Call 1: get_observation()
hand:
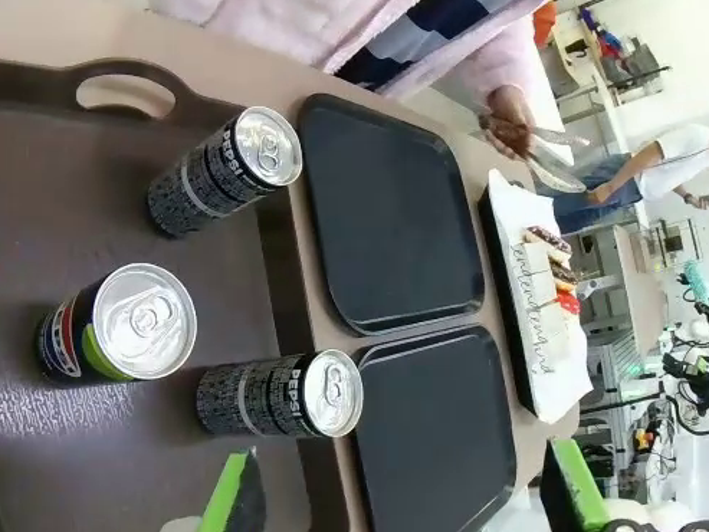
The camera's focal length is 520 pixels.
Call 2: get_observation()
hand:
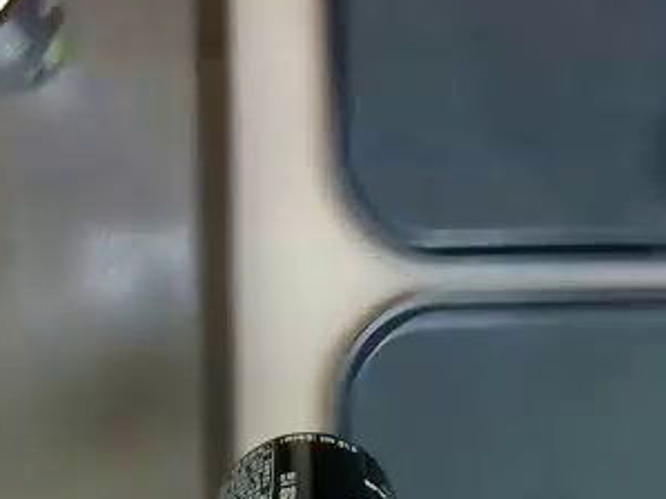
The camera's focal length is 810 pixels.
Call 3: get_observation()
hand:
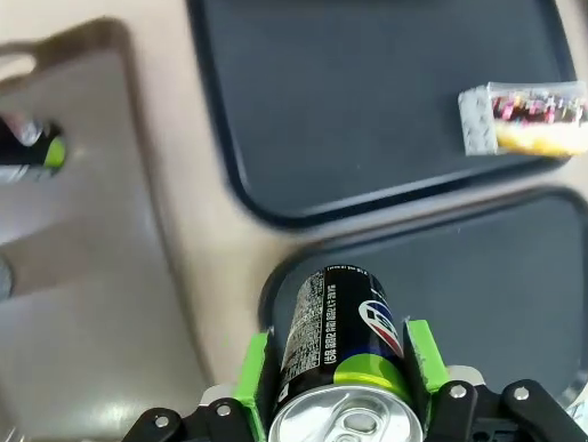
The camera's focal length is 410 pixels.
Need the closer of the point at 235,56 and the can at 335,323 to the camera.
can at 335,323

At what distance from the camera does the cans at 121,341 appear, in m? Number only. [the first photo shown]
0.20

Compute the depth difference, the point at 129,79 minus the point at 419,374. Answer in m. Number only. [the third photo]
0.20

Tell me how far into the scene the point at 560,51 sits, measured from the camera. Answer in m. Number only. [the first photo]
3.52

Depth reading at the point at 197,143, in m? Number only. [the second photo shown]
0.39

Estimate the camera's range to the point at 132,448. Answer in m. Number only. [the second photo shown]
0.39

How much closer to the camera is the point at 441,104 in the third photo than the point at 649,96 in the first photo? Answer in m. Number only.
2.84

